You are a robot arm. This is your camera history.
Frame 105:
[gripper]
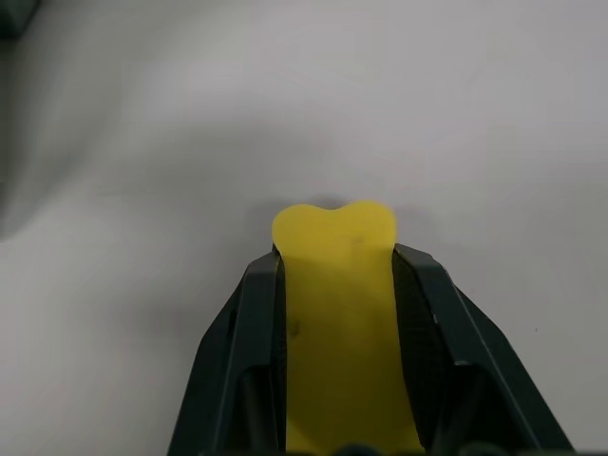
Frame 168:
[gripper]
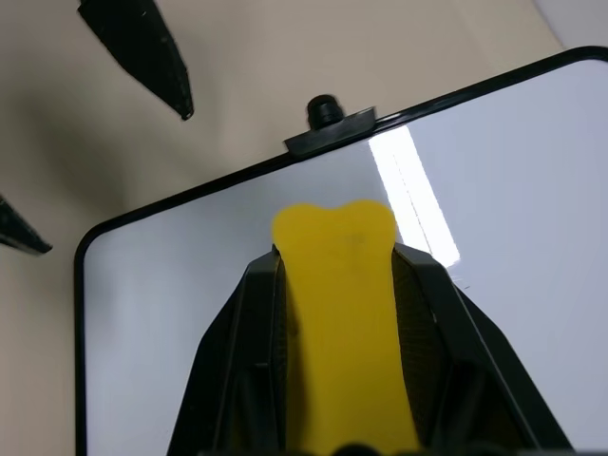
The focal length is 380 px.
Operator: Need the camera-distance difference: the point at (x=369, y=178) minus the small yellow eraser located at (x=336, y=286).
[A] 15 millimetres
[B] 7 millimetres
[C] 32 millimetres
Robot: C
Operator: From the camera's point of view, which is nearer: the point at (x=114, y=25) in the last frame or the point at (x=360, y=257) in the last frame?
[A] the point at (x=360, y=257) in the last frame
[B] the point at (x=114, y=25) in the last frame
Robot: A
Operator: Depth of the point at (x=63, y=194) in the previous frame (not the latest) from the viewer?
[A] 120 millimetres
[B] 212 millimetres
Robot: A
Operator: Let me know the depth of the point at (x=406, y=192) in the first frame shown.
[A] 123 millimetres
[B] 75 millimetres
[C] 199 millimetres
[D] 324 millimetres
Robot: A
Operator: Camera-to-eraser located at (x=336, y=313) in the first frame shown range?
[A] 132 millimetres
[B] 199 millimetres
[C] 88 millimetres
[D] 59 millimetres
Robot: C
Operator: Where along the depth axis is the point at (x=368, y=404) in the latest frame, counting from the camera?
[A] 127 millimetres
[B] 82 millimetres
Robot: B
